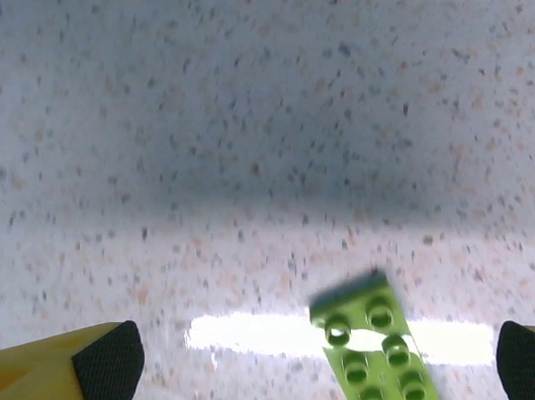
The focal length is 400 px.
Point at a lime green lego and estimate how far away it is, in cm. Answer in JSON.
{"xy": [371, 352], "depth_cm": 14.7}
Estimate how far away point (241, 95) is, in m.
0.136
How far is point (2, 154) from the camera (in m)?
0.138
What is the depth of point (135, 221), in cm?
14.3
